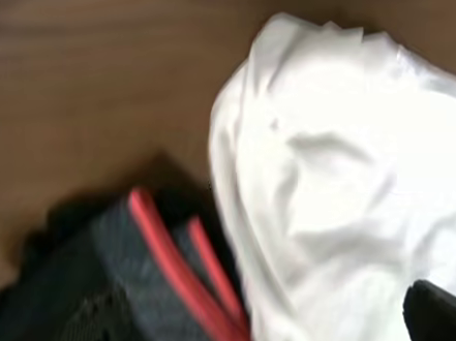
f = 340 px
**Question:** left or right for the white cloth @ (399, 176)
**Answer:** right

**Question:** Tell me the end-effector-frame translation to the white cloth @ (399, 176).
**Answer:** right: 11.4 centimetres; down: 5.1 centimetres; forward: 18.7 centimetres

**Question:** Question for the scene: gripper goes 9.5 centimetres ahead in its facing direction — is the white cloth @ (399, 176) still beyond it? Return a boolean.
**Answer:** true

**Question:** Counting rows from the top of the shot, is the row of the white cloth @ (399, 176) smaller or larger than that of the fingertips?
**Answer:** smaller

